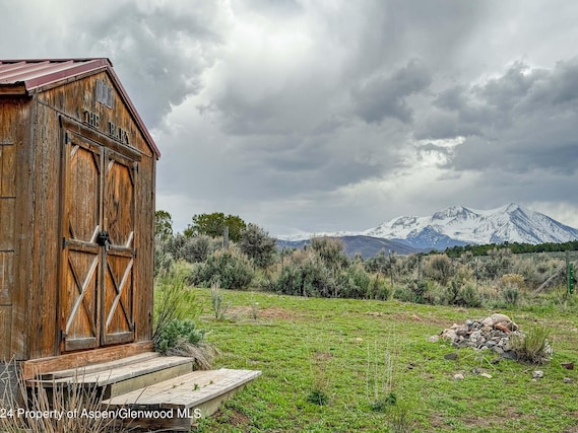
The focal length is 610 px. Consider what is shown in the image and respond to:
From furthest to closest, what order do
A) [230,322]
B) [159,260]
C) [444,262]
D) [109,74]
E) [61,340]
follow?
[444,262] → [159,260] → [230,322] → [109,74] → [61,340]

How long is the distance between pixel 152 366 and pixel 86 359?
0.78 m

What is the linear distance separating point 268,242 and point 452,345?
52.2ft

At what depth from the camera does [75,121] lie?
697cm

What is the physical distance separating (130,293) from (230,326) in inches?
174

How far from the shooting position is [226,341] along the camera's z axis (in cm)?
1070

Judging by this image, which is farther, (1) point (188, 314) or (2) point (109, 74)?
(1) point (188, 314)

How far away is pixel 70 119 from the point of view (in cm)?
687

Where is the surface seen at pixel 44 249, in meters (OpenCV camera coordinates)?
(-2.52, 0.35, 6.29)

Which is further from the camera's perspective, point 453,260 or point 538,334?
point 453,260

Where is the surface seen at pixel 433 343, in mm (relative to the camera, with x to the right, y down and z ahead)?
(2749, 2420, 11511)

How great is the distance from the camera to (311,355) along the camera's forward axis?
9.92m

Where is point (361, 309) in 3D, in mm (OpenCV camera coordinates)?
(2042, 2645, 17135)

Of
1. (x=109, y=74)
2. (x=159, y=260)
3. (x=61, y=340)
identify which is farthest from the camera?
(x=159, y=260)

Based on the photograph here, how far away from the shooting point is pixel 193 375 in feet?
25.8

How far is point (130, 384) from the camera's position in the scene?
6691 mm

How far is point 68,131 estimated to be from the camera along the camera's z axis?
6.81 meters

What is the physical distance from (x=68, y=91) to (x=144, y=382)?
135 inches

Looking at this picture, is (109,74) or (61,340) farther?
(109,74)

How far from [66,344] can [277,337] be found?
5.43 metres

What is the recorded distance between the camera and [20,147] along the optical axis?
6214 millimetres

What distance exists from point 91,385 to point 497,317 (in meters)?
8.33

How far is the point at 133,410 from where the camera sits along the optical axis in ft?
19.1
